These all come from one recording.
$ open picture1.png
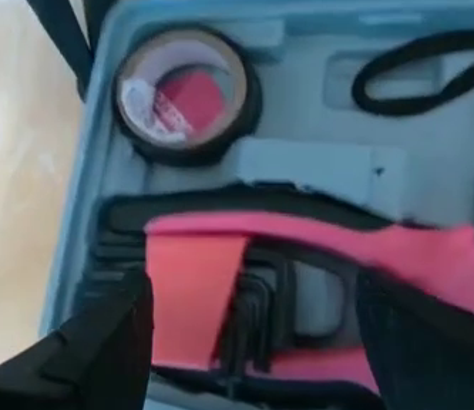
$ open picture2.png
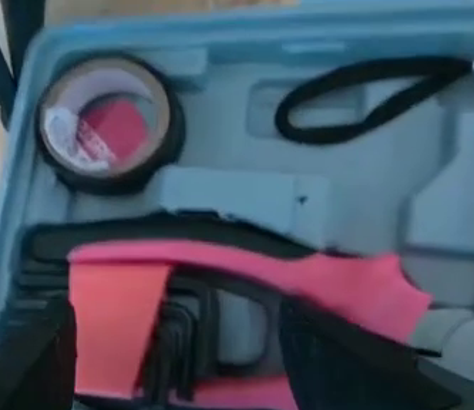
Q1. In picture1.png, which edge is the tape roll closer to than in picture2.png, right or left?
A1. right

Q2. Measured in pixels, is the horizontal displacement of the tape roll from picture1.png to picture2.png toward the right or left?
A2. left

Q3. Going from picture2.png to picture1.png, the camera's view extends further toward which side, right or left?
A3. left

